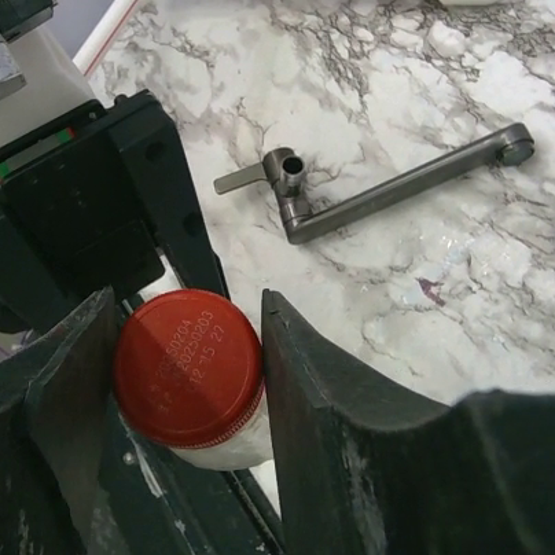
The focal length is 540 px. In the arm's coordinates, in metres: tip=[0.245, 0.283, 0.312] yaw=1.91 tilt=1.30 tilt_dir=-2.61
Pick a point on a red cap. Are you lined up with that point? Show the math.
Red cap: pixel (188, 379)
Spot straight below the gripper: (191, 302)
Error right in the picture: about 0.006 m
Error up in the picture: about -0.022 m
Picture right, in the arm's axes = (cos(yaw), sin(yaw)) = (cos(1.91), sin(1.91)) = (-0.333, 0.943)
Picture up, in the arm's axes = (-sin(yaw), cos(yaw)) = (-0.943, -0.333)
Move = error right * picture right + error up * picture up = 0.006 * (-0.333, 0.943) + (-0.022) * (-0.943, -0.333) = (0.019, 0.013) m
Target = tip + move = (0.245, 0.283) + (0.019, 0.013) = (0.264, 0.296) m
Length of the move = sqrt(0.019^2 + 0.013^2) = 0.023 m
Lined up (within 0.02 m)? 0.023 >= 0.02, so no
